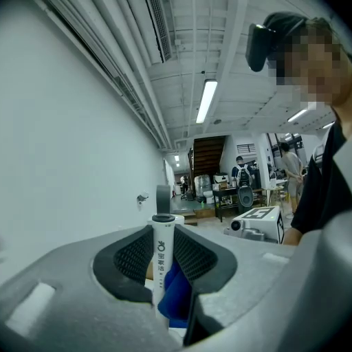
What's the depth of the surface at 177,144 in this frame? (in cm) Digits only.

381.9

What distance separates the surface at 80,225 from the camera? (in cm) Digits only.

53.0

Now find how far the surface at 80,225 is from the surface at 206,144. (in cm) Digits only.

419.4

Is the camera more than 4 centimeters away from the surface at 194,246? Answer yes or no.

Yes.

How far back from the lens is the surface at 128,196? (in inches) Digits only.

52.7

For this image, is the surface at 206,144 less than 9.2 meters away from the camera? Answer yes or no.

Yes.

